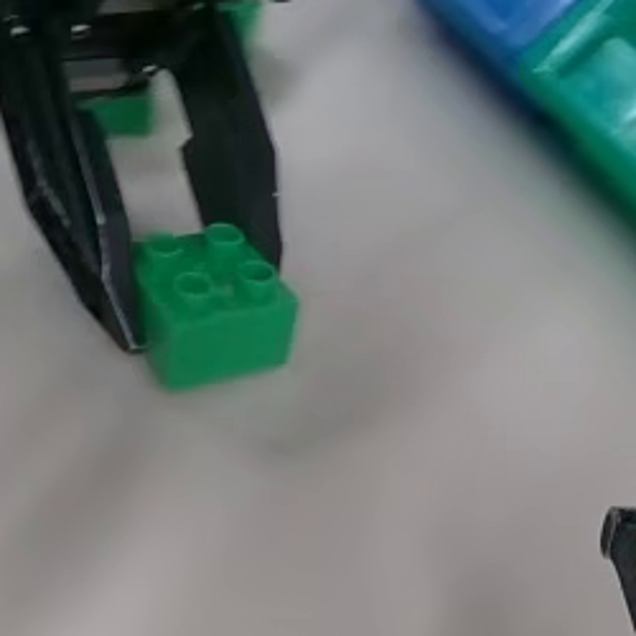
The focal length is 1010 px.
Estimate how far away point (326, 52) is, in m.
0.343
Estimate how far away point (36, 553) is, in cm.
19.1
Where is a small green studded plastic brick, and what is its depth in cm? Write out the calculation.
Position in the image: (220, 311)
Edge pixels: (204, 232), (233, 377)
Apparent size = √((233 - 204)² + (377 - 232)²) = 148 px
True size ≈ 3.3 cm
Depth = focal length · true size / apparent size = 1010 · 3.3 / 148 = 22.5 cm
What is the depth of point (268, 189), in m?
0.238
